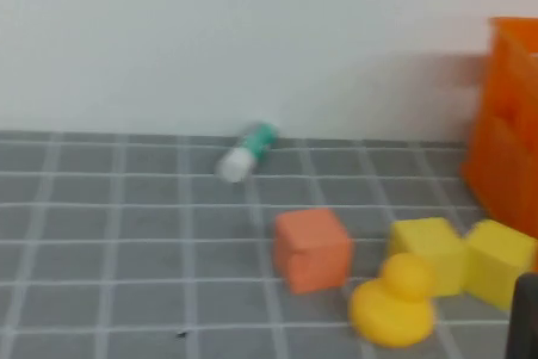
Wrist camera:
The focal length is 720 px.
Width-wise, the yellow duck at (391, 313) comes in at 1.9 inches.
